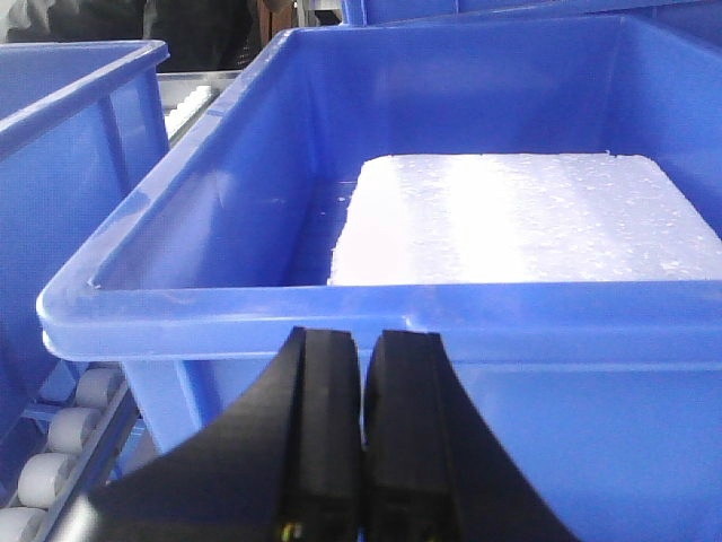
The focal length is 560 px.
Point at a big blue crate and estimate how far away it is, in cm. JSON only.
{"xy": [595, 378], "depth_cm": 17.3}
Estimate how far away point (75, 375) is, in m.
0.371
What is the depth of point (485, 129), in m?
0.593
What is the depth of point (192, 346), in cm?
17.0
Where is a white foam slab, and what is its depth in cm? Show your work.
Position in the image: (434, 219)
Endpoints: (347, 220), (698, 215)
Span in pixels = sqrt((698 - 347)^2 + (220 - 215)^2) = 351 px
Real span ≈ 24.2 cm
Distance = focal length * real span / span in pixels = 560 * 24.2 / 351 = 38.6 cm
